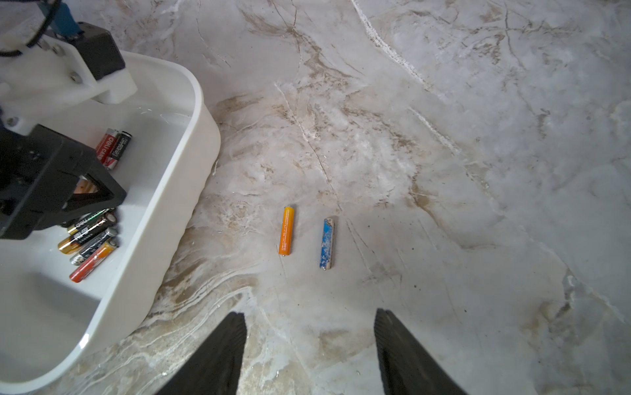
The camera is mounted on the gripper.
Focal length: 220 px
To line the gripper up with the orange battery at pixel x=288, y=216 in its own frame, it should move 24 mm left and 23 mm down.
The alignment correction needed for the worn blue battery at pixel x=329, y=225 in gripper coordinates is 16 mm right and 27 mm down.
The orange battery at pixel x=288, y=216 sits 124 mm from the gripper's fingertips.
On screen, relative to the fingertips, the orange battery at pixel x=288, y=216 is higher.
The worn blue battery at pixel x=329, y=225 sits 115 mm from the gripper's fingertips.
